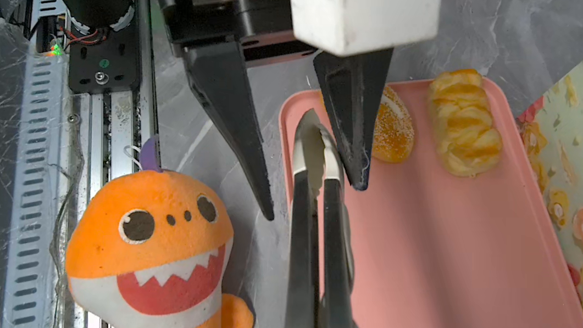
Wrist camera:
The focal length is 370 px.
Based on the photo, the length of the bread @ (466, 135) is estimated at 0.108 meters.
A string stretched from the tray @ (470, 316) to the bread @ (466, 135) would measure 0.167 meters.
